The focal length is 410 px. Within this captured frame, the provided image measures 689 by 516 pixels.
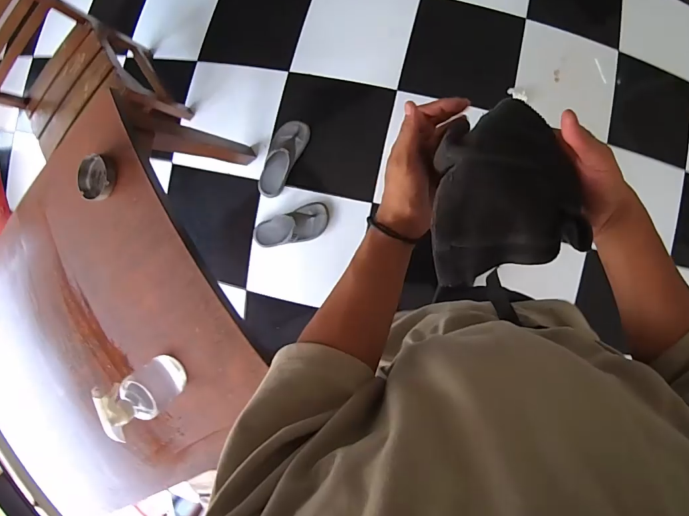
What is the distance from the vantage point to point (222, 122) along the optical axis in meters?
1.416

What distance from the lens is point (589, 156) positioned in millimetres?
263

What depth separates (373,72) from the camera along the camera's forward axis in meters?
1.308

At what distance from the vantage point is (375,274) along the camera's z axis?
1.297 ft

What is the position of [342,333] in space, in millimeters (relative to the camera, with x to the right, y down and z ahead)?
(-3, 71, 387)

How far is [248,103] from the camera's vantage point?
1.395 meters

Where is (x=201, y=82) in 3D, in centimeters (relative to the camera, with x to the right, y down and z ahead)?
(-58.3, -65.1, 142.1)

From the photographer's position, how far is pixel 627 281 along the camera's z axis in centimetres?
30.7

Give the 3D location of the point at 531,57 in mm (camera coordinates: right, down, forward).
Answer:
(640, -719, 1222)

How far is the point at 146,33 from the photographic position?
55.50 inches

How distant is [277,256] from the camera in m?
1.433

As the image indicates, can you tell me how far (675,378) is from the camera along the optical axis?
0.846 ft
